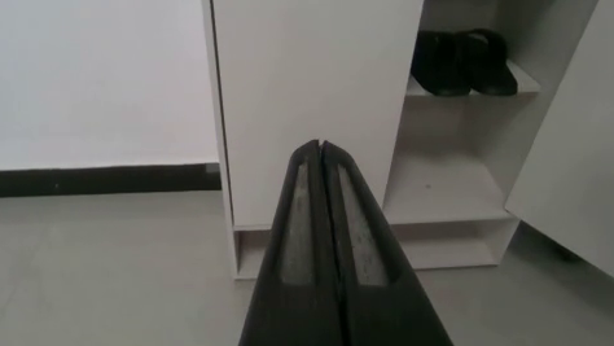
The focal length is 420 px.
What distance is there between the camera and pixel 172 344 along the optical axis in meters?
0.68

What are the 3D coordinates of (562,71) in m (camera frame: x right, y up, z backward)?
(0.356, 0.141, -0.604)

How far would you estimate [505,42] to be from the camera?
68.5 cm

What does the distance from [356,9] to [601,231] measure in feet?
1.57

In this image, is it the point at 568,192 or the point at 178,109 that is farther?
the point at 178,109

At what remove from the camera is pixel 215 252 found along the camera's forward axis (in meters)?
0.81

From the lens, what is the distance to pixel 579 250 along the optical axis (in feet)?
2.16

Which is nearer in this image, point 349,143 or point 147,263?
point 349,143

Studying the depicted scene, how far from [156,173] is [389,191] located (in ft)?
1.59

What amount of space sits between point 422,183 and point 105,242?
623mm

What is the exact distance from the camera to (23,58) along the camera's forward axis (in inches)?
28.34

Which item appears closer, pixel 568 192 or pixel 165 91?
pixel 568 192

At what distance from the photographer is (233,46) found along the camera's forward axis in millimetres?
472

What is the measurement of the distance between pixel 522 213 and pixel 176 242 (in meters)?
0.63

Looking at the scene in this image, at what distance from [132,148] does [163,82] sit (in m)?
0.17

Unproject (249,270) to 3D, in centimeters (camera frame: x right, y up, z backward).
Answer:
(-10.5, -17.5, -75.9)

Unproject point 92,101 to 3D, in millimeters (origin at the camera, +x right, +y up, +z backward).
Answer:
(-409, 136, -784)

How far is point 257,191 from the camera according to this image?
0.62m

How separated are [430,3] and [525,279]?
0.54 meters

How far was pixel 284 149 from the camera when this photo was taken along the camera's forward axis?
1.895ft

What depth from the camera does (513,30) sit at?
71.9 cm
